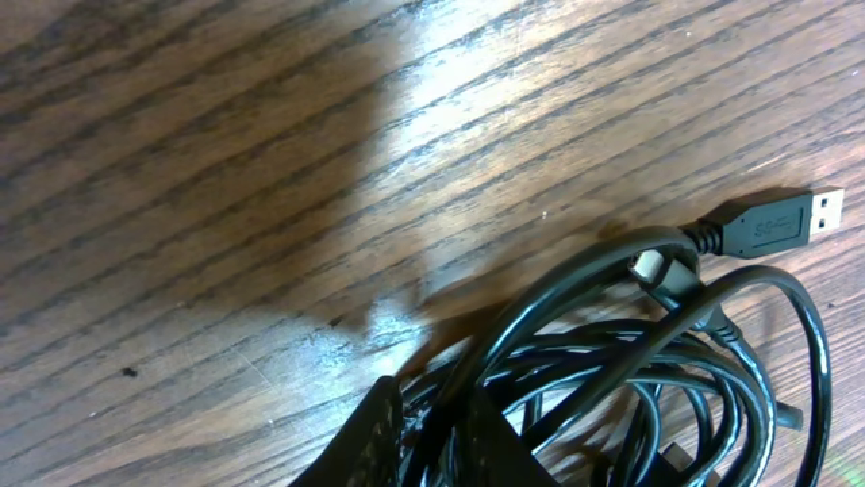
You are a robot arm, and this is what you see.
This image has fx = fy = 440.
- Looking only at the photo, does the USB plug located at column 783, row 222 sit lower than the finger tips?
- No.
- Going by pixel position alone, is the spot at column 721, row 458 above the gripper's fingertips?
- No.
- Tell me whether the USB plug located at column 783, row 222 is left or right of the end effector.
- Easy: right.
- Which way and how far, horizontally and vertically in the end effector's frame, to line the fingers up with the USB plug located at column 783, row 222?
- Go 9.9 cm to the right and 2.4 cm up.
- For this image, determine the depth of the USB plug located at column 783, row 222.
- The depth is 12.1 cm.
